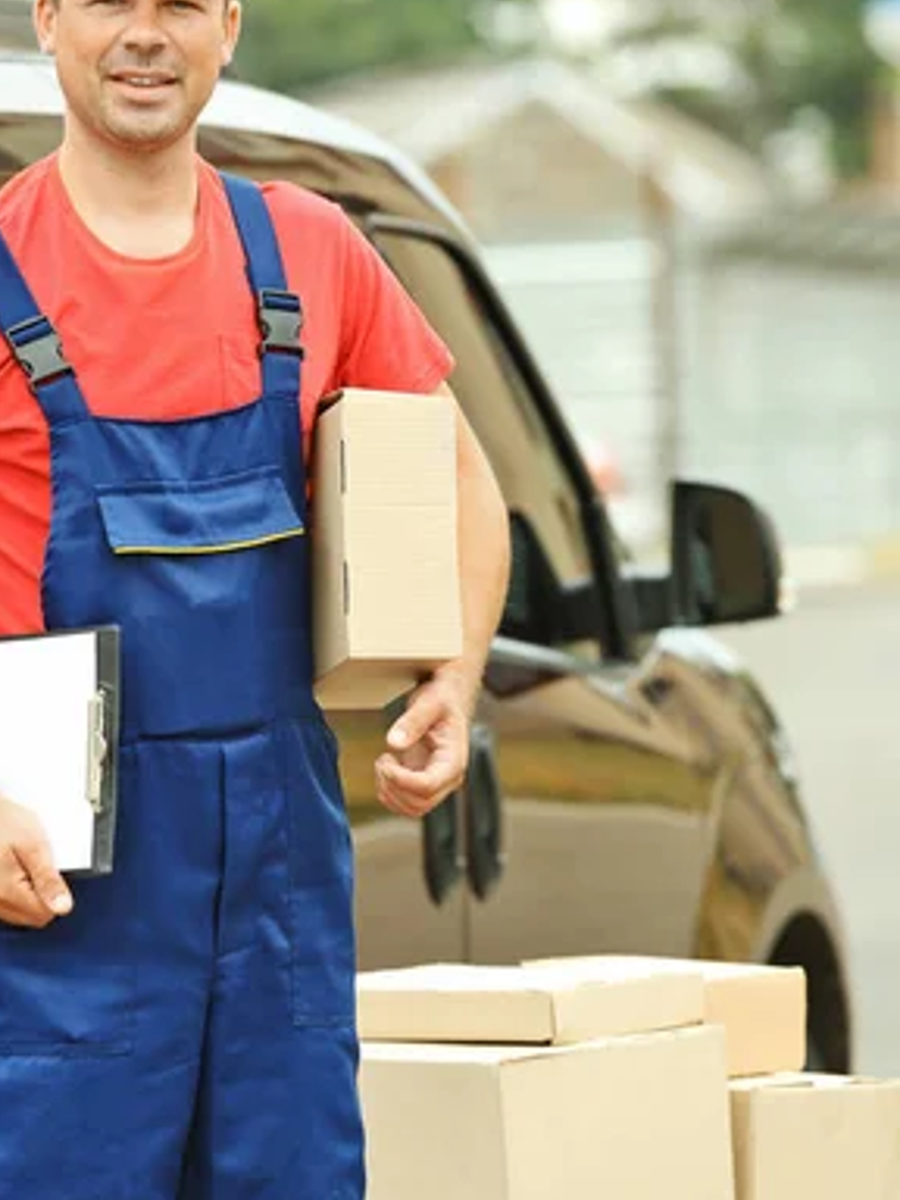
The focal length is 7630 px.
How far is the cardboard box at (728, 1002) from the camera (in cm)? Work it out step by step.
Opposite edges: (525, 967), (805, 983)
Real size ≈ 34.2 cm
Size in pixels = √((805 - 525)² + (983 - 967)²) = 280 px
Depth = focal length · real size / size in pixels = 7630 · 34.2 / 280 = 932.0 cm
